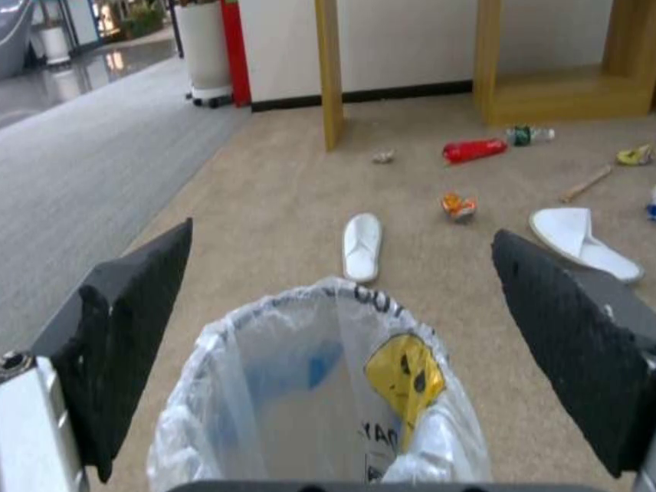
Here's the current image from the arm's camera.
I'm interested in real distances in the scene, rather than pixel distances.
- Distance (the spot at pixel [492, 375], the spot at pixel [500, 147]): 0.84 m.
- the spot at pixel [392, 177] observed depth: 1.28 m.
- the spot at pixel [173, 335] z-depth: 0.83 m.
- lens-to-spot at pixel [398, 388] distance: 0.38 m.
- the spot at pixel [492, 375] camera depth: 0.65 m.
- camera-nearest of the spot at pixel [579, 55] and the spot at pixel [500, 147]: The spot at pixel [500, 147].
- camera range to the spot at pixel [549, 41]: 1.81 m.
